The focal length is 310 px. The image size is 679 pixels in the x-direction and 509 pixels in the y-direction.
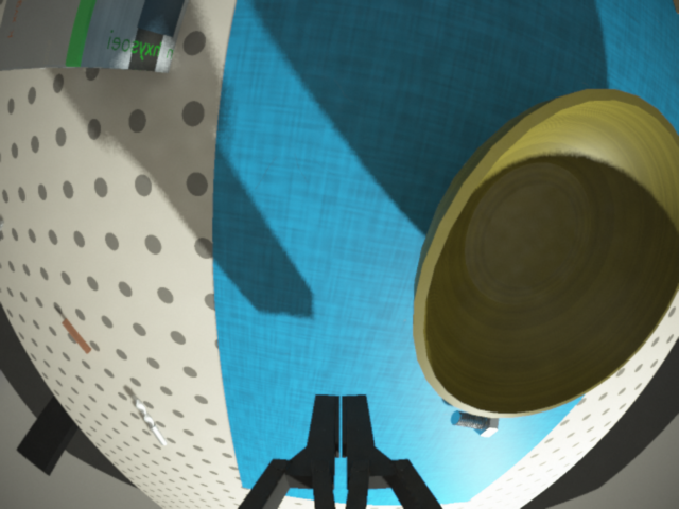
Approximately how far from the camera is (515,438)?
18.9 centimetres

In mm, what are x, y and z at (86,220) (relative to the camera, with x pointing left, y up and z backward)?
(134, 18, -123)

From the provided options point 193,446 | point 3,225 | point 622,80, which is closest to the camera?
point 622,80

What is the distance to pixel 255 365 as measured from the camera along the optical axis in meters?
0.156

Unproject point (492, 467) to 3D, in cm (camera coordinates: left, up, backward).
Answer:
(-14.4, -19.9, -21.3)

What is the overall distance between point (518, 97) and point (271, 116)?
93mm

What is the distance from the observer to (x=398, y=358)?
14.8 cm

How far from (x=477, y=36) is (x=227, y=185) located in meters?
0.111

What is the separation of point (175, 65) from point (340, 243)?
9.9 cm

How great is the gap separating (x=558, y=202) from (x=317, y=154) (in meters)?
0.100

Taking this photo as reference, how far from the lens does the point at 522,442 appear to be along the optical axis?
0.635 feet

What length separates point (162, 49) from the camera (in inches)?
3.19

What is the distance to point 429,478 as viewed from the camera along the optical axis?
22.0 centimetres

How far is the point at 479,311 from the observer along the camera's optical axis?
121 mm

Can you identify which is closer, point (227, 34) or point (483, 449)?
point (227, 34)

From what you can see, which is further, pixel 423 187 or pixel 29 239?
pixel 29 239

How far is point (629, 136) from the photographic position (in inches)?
2.54

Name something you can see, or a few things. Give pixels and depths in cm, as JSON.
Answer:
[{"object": "bolt", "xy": [475, 422], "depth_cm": 15.8}, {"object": "bowl", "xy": [550, 256], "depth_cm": 11.4}]
